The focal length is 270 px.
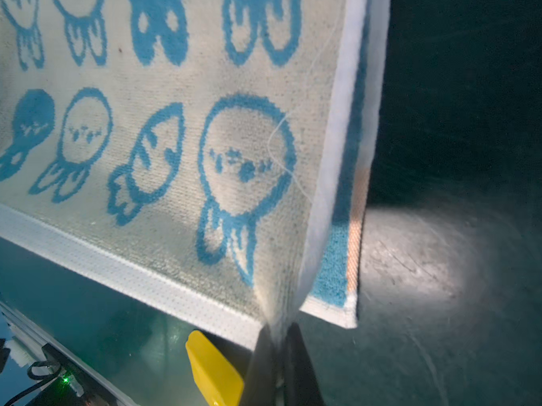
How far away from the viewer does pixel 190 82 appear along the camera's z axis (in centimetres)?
11.9

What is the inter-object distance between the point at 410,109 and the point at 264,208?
6.5 cm

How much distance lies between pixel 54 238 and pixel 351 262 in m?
0.149

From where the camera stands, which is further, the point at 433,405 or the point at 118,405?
the point at 118,405

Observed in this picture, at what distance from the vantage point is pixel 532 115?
3.14 inches

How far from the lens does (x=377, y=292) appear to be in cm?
12.7

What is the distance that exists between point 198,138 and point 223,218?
0.036 m

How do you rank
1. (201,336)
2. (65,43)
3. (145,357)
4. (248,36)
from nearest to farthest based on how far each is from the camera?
(248,36), (65,43), (201,336), (145,357)

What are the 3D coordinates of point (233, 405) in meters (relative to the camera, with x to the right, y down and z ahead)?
(-0.024, 0.122, 0.180)

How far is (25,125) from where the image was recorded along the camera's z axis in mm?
175

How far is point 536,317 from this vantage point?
3.95 inches

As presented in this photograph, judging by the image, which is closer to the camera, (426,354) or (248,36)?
(248,36)

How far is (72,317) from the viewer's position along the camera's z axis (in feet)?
1.154

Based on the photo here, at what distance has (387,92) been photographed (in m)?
0.095

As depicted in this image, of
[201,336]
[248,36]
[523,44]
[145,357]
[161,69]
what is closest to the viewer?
[523,44]

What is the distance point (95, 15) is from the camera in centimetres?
13.5

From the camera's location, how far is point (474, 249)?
0.333 feet

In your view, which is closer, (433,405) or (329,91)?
(329,91)

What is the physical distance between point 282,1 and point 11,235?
0.177m

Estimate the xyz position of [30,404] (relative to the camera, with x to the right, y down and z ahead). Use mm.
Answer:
(-341, 266, 398)

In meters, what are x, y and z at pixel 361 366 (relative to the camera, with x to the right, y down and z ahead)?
(0.049, 0.082, 0.149)

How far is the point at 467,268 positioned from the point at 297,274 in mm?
66

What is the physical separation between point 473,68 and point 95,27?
17.2cm
